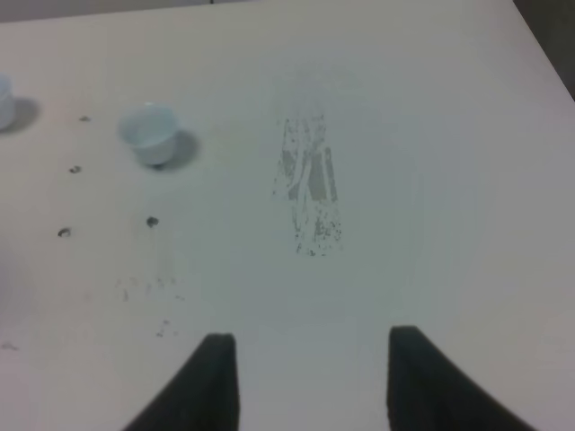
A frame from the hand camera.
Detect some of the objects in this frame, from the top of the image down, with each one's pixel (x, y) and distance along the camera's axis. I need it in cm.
1. white cup: [7, 104]; 55.0 cm
2. white cup: [150, 131]; 51.1 cm

